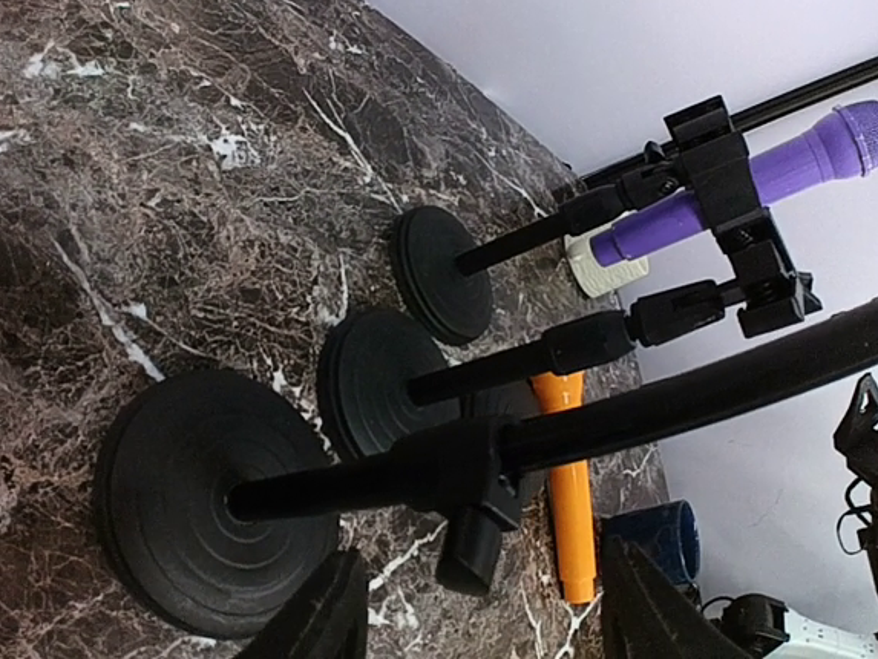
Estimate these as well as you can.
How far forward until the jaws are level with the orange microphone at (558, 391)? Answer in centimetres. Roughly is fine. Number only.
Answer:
31
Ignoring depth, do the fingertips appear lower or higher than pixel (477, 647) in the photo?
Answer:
higher
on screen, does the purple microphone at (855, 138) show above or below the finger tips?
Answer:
above
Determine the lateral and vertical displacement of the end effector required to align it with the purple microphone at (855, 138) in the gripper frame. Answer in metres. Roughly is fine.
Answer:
right: 0.23, up: 0.07
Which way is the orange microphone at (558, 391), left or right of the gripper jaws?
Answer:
right
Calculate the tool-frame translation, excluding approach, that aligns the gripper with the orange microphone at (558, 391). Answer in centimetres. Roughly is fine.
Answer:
right: 7, down: 17
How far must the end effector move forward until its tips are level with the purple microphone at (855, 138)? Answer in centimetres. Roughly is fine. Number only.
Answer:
21
